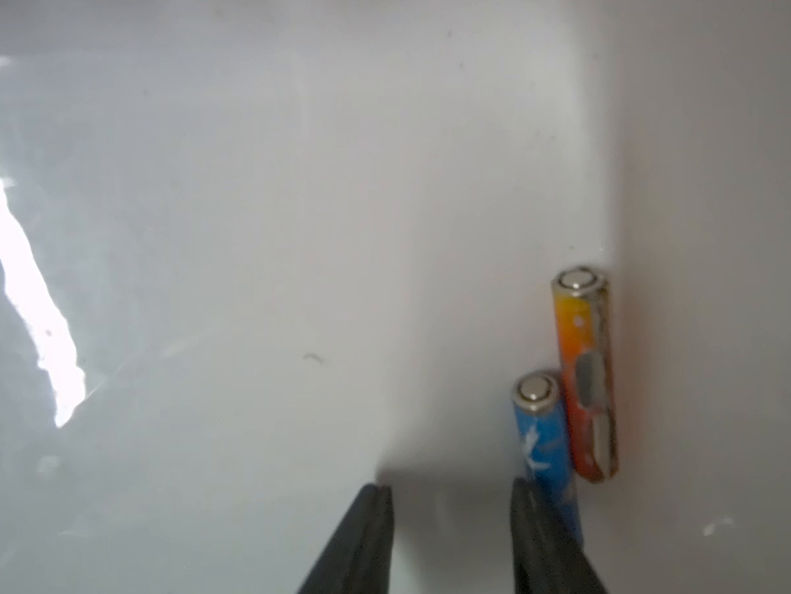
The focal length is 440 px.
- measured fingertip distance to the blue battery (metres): 0.030
